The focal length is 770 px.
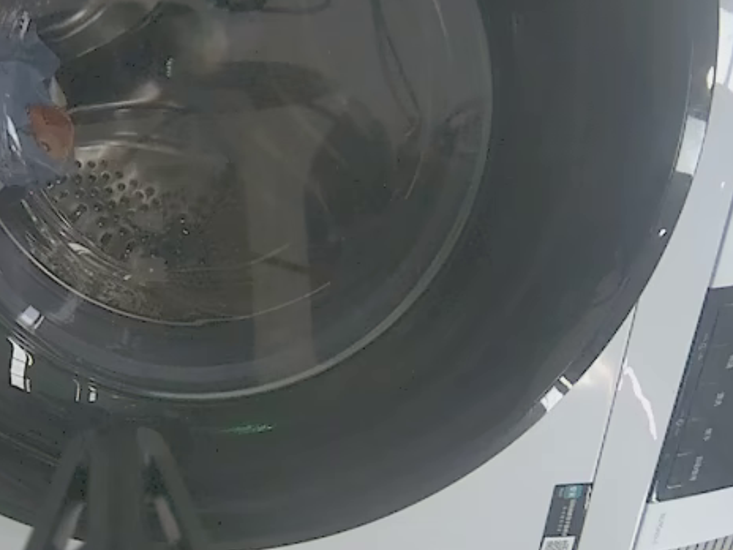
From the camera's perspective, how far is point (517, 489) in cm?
52.4

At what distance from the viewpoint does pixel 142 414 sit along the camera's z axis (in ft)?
1.44

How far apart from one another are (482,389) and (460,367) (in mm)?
17

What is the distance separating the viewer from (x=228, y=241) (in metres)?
0.45

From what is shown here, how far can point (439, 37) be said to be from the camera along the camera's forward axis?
1.361 feet

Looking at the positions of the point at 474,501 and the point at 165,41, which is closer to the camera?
the point at 165,41

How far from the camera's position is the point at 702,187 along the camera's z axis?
462mm

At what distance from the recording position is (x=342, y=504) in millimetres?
456

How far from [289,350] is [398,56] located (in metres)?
0.17

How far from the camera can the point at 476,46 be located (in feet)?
1.35

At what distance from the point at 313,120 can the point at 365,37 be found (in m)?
0.05

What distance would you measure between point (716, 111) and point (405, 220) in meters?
0.16

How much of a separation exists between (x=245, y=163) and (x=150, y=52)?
79mm

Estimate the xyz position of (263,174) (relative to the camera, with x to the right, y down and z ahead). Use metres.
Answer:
(-0.057, -0.056, 0.442)

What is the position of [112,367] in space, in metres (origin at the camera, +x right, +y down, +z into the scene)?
(-0.151, 0.056, 0.451)

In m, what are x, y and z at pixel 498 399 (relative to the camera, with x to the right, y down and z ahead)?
(0.070, 0.069, 0.448)

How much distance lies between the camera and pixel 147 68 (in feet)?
1.38

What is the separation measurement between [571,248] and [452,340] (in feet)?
0.25

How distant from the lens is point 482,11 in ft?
1.32
